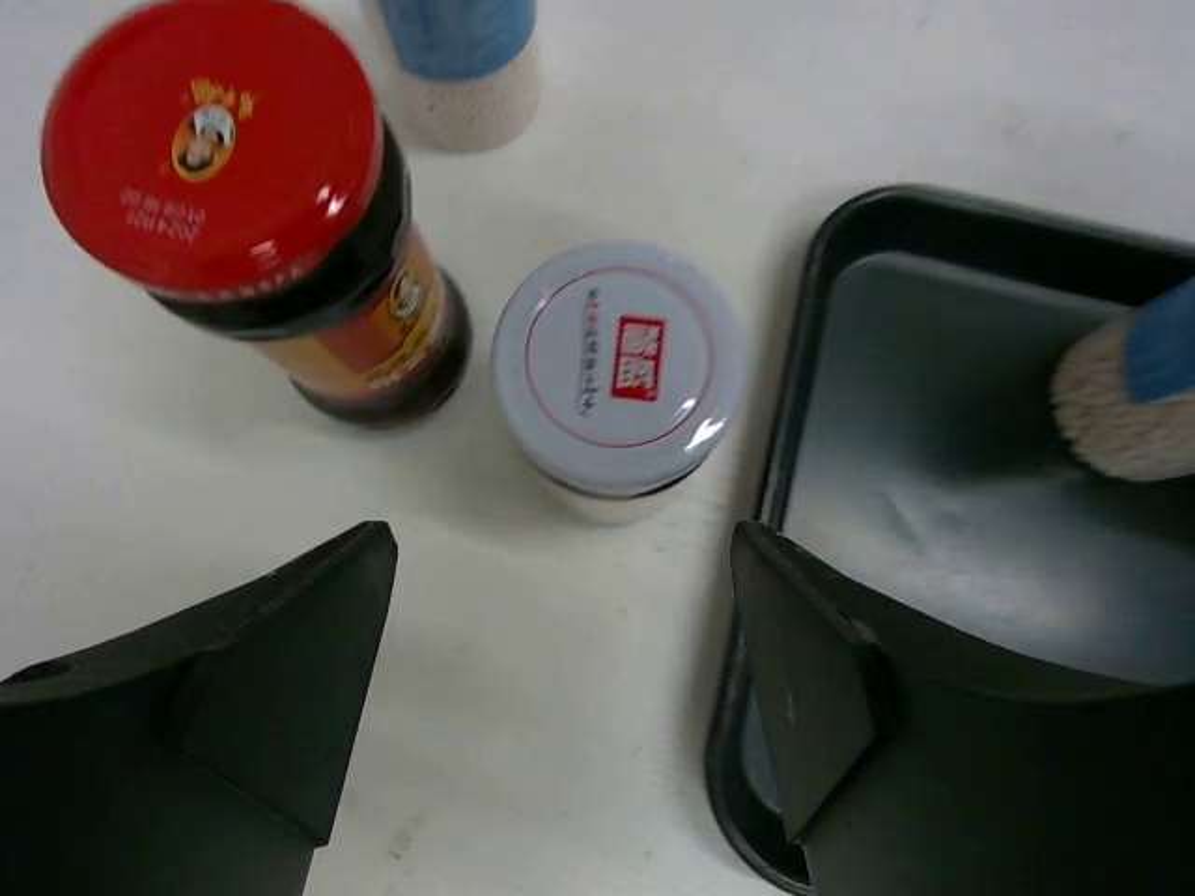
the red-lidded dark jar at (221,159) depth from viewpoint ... 14.0 cm
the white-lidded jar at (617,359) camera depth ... 17.4 cm
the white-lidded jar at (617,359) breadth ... 6.2 cm
